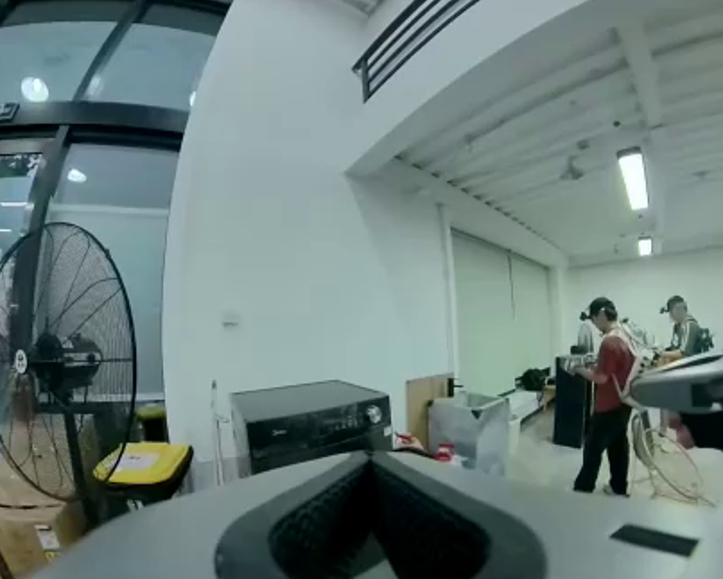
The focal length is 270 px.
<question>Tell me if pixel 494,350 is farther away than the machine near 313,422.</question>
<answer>Yep.</answer>
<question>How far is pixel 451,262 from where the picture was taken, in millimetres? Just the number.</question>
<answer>2689</answer>
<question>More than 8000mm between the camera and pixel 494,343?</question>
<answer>Nope.</answer>
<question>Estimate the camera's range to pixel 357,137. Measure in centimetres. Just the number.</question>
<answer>200</answer>
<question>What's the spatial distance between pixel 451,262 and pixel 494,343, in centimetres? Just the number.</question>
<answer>143</answer>
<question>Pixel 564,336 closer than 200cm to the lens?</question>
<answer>Nope.</answer>
